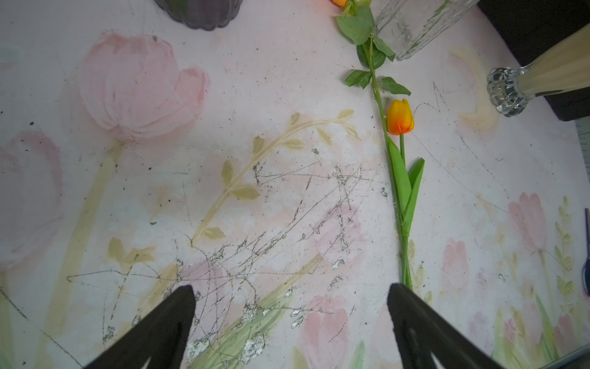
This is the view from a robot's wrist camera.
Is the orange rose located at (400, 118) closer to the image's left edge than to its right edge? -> No
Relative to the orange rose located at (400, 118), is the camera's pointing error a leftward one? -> Yes
